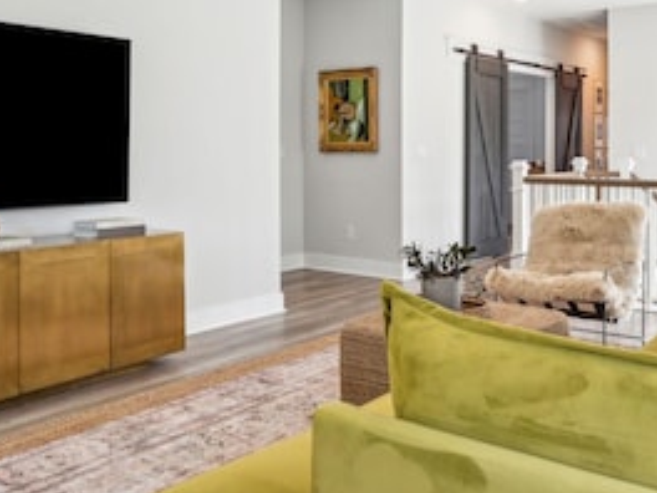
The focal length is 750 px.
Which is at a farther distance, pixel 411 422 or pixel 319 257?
pixel 319 257

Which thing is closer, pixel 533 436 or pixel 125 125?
pixel 533 436

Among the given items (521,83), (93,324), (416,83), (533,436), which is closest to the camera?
(533,436)

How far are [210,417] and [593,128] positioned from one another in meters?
7.50

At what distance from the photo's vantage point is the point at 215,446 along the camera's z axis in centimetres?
303

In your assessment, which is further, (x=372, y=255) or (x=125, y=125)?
(x=372, y=255)

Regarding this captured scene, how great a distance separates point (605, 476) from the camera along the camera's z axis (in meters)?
1.01

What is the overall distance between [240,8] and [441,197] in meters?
2.79

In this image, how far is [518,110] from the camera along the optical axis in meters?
8.03

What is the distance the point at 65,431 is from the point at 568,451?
103 inches

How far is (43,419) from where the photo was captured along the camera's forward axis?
137 inches

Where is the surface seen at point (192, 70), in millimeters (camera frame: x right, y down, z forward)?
(-797, -1075, 4611)

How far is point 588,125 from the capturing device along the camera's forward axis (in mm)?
9171

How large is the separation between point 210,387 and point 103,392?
1.63 feet

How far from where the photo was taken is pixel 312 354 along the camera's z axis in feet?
13.7

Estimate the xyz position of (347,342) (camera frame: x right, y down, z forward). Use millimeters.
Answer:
(88, 349, 2905)

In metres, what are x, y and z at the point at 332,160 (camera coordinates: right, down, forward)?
(0.06, -0.79, 6.78)

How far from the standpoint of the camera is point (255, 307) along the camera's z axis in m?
5.14

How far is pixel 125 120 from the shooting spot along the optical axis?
4.25 m

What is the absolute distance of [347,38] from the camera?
21.4ft

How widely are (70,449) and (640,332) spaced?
10.3 feet

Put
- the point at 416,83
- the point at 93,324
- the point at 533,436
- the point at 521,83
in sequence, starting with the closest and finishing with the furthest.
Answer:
the point at 533,436 < the point at 93,324 < the point at 416,83 < the point at 521,83

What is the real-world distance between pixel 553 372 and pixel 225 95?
159 inches
